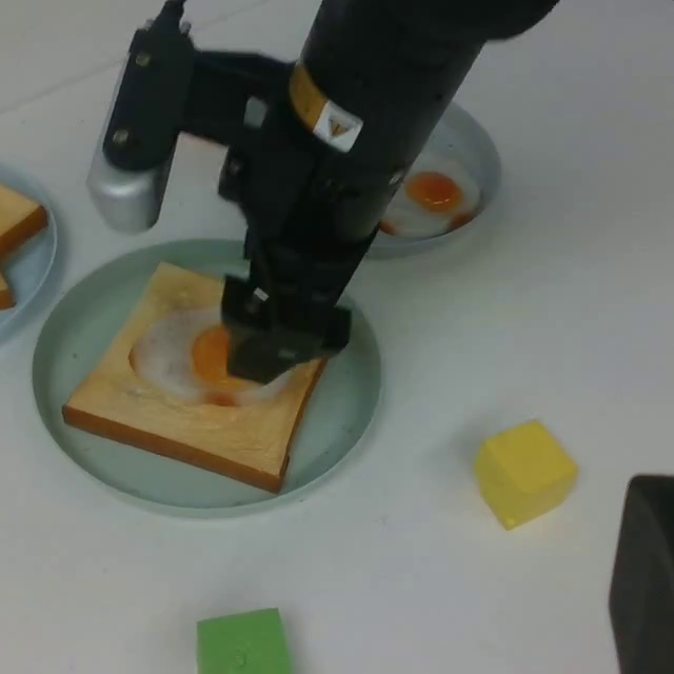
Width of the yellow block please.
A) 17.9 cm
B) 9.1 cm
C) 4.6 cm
C

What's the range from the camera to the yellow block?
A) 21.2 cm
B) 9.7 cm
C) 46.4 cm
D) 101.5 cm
C

